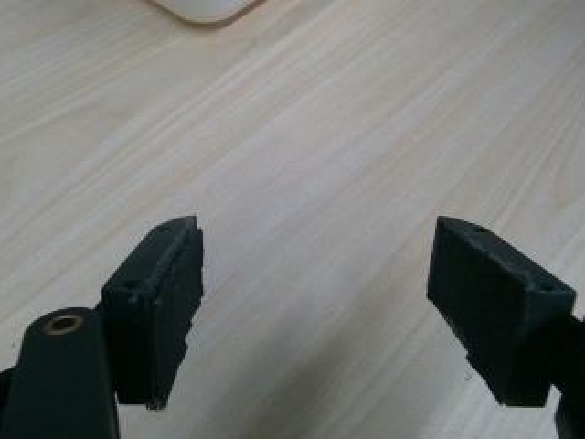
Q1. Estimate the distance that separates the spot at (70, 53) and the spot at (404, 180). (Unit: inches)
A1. 7.2 in

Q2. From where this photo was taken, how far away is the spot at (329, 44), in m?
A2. 0.216 m

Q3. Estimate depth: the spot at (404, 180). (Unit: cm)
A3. 17.4 cm

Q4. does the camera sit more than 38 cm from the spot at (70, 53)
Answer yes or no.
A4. no

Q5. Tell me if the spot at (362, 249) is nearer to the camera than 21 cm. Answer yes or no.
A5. yes

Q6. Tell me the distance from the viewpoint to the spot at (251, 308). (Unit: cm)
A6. 14.3 cm

